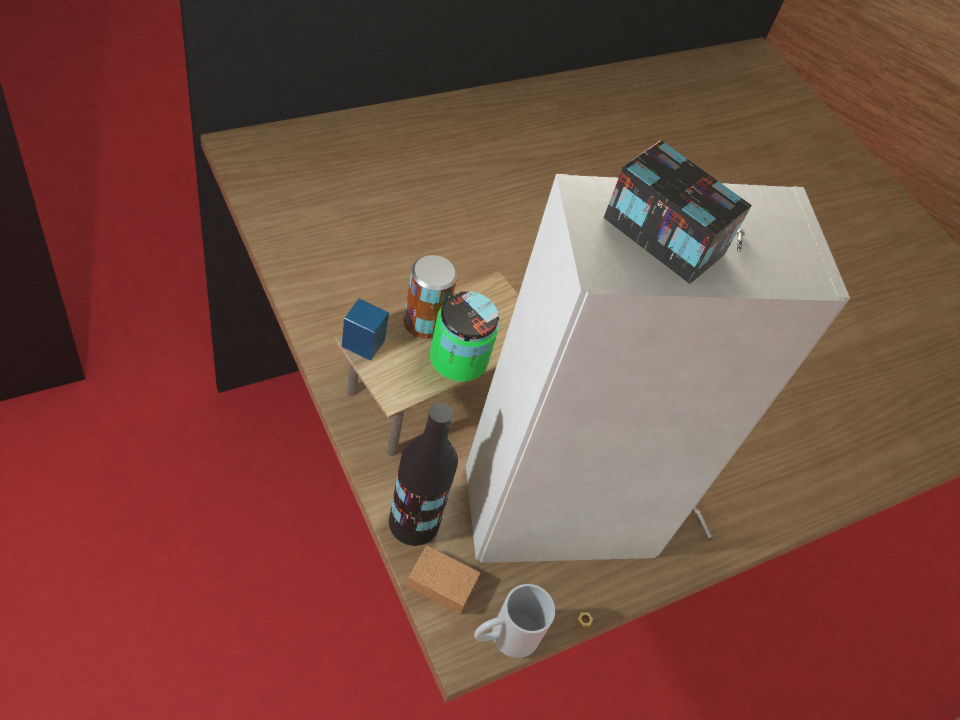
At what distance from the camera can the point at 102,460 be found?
7.699 ft

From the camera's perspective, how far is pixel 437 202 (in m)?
1.818

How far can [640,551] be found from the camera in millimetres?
1424

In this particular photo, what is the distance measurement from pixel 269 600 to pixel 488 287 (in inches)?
42.75

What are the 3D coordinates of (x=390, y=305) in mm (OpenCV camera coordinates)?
(-155, -94, 1652)

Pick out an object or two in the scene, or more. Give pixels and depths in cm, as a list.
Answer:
- block [364, 329]: 134.7 cm
- box [675, 211]: 90.0 cm

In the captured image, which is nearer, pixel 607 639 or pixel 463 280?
pixel 463 280

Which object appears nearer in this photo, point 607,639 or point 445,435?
point 445,435

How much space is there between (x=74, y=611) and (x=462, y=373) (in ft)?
4.161

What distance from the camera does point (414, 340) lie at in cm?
143.3

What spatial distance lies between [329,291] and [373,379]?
1.061 feet

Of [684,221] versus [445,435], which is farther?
[445,435]

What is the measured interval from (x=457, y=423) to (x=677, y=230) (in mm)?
698

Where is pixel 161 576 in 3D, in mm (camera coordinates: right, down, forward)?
(-733, 498, 2202)

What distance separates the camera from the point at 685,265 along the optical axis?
92.8cm

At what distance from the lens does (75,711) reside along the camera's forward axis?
2.003 metres

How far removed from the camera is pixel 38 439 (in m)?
2.351

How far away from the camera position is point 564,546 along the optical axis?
138.0 cm
